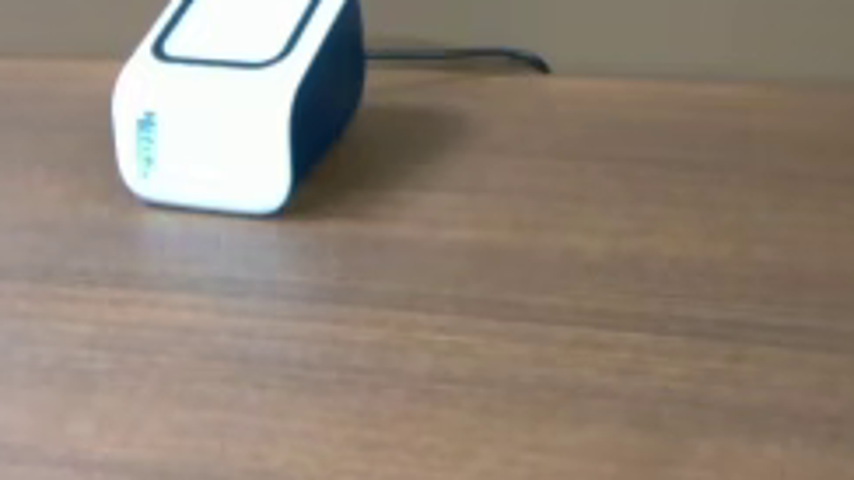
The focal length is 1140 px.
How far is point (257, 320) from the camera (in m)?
0.441
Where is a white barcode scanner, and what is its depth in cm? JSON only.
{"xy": [243, 75], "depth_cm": 50.0}
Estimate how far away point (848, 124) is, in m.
0.568
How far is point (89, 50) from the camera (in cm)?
69.6
